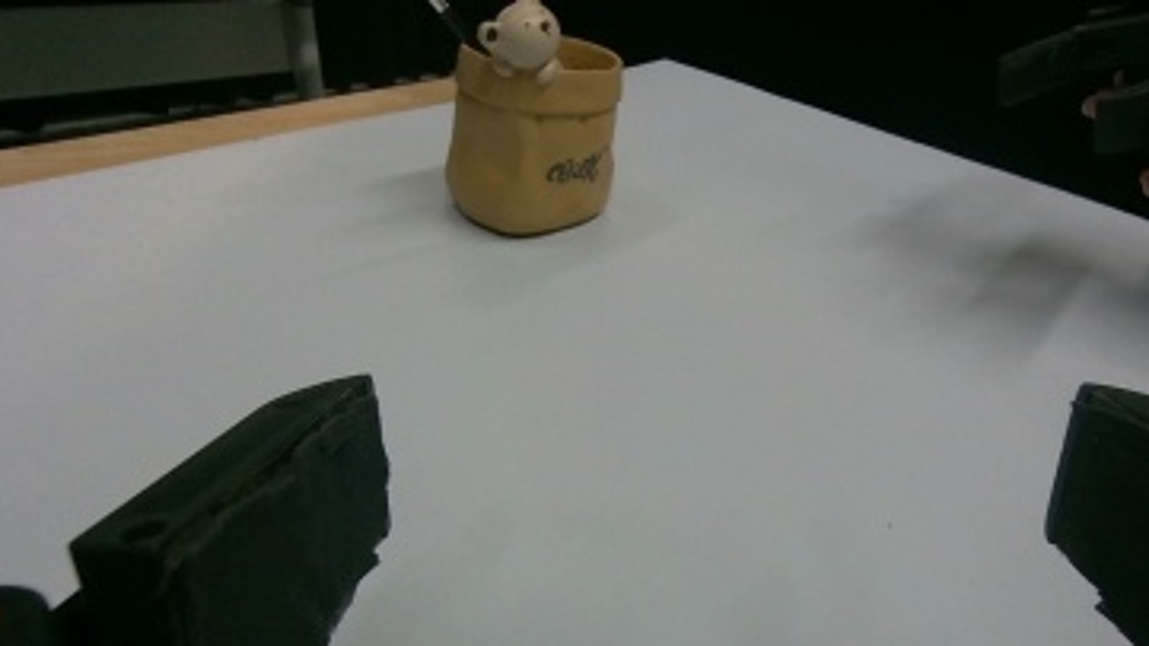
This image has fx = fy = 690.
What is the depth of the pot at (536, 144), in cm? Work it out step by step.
Real size ≈ 7.5 cm
Edges: (453, 128), (611, 143)
Size in pixels = √((611 − 453)² + (143 − 128)²) = 159 px
Depth = focal length × real size ÷ size in pixels = 690 × 7.5 ÷ 159 = 32.5 cm
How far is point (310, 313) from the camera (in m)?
0.26
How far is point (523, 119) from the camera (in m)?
0.30
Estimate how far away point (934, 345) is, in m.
0.31
